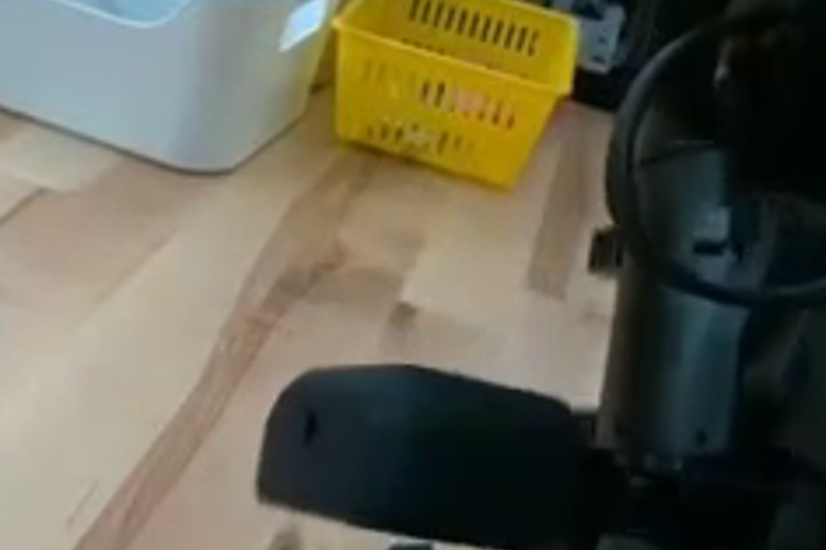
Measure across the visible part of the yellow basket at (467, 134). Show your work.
Real size ≈ 10.2 cm
Opposite edges: (341, 43), (555, 108)
Apparent size = √((555 − 341)² + (108 − 43)²) = 224 px
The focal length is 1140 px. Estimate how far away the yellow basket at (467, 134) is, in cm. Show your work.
Distance = focal length × real size / apparent size = 1140 × 10.2 / 224 = 51.9 cm
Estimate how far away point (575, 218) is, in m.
0.547
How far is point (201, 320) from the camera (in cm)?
39.1
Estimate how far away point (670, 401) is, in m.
0.222
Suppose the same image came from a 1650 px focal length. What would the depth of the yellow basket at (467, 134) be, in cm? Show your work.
Distance = focal length × real size / apparent size = 1650 × 10.2 / 224 = 75.1 cm
